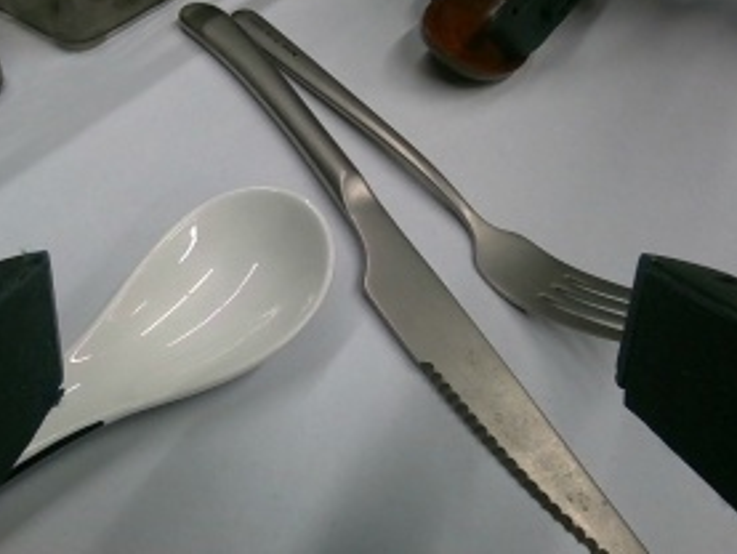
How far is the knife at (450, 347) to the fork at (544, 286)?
3.6 centimeters
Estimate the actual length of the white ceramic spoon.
7.0 centimeters
